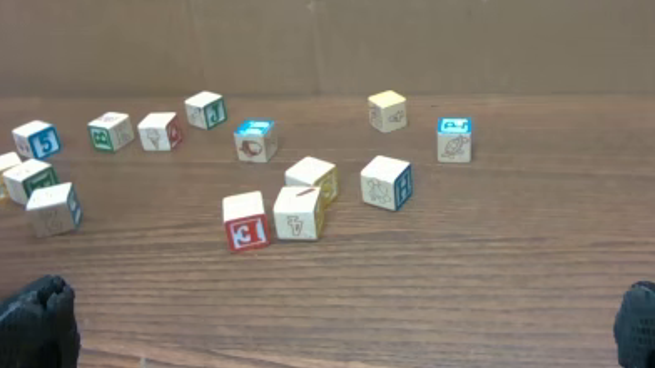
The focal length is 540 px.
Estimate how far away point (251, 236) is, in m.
0.40
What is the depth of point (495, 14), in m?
0.57
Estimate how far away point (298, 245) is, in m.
0.40
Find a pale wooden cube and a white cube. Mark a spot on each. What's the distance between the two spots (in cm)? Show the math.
Pale wooden cube: at (388, 171), depth ≈ 43.3 cm
White cube: at (254, 134), depth ≈ 50.2 cm
Offset across the image ≈ 12.3 cm
Depth offset = 50.2 - 43.3 = 6.9 cm
Distance = √(offset across the image² + depth offset²) = √(12.3² + 6.9²) = 14.1 cm
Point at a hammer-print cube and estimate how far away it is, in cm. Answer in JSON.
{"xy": [35, 136], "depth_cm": 53.9}
